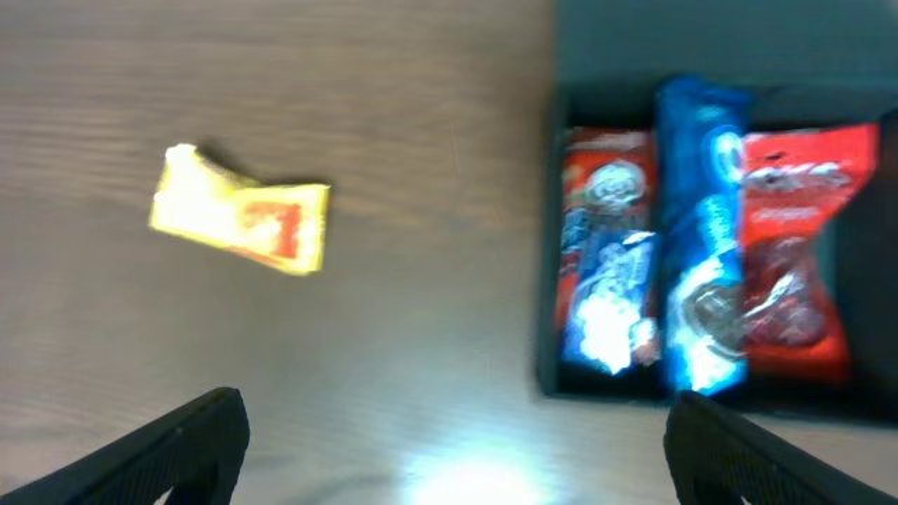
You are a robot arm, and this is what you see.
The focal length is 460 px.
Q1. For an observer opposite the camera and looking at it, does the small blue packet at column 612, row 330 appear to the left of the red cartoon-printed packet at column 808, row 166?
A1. no

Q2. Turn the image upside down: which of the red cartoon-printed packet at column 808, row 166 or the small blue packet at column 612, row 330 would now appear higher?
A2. the small blue packet

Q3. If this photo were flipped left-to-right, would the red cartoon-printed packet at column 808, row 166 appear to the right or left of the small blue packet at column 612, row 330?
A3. left

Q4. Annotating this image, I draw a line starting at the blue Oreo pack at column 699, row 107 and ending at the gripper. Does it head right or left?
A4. left

